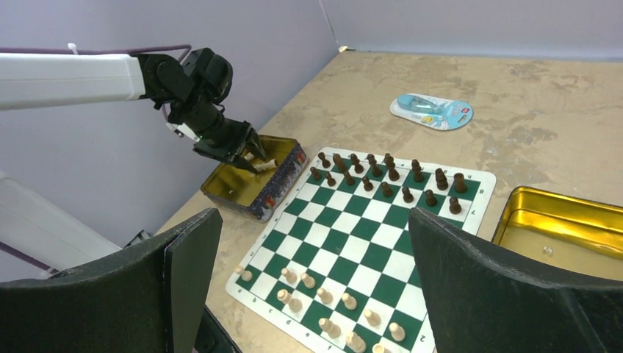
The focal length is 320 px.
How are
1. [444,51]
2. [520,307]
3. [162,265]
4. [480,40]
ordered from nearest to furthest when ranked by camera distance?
[520,307], [162,265], [480,40], [444,51]

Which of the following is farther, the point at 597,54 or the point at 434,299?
the point at 597,54

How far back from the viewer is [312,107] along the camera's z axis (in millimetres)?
791

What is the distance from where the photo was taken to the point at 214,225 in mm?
139

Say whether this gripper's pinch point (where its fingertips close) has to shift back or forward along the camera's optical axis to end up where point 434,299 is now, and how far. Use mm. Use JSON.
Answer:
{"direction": "back", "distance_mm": 32}

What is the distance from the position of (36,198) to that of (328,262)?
370mm

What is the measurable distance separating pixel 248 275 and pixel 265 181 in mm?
213

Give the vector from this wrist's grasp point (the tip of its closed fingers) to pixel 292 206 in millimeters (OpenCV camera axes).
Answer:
(-44, 30, 442)

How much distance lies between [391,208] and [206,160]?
1.618 feet

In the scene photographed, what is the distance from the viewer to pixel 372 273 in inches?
17.47

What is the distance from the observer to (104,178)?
649mm

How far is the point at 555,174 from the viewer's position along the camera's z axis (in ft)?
1.41

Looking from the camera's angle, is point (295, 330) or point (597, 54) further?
point (597, 54)

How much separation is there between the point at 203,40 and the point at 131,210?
1.342ft

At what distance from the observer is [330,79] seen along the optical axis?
847 millimetres

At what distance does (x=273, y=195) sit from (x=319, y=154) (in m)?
0.12

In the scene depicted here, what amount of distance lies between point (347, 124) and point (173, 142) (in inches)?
15.50

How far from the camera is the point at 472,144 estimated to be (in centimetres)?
51.9

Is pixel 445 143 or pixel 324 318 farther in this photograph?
pixel 445 143

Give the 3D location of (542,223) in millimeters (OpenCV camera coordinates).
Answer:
(278, 52, 390)

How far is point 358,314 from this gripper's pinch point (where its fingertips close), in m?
0.32

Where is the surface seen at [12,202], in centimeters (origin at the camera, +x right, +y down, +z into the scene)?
(-31.7, 2.2, 32.8)

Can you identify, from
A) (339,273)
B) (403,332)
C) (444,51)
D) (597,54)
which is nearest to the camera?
(403,332)

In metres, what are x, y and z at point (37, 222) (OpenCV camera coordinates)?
(-0.307, 0.045, 0.347)

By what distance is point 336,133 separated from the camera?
68.3cm

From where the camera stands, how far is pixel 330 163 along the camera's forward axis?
62.6 centimetres

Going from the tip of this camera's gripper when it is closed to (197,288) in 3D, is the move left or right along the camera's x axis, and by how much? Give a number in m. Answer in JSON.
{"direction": "left", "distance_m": 0.044}
